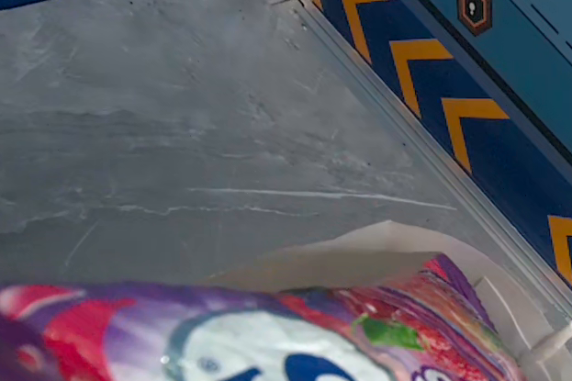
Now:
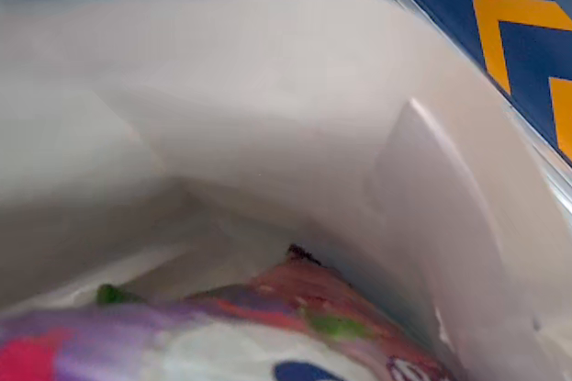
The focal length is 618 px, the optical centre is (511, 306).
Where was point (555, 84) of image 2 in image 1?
out of view
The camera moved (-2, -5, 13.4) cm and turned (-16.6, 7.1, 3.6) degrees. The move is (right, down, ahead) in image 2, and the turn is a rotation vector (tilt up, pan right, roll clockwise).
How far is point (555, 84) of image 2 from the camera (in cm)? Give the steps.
Match in image 1: out of view, so can't triangulate
Depth ≈ 48.5 cm
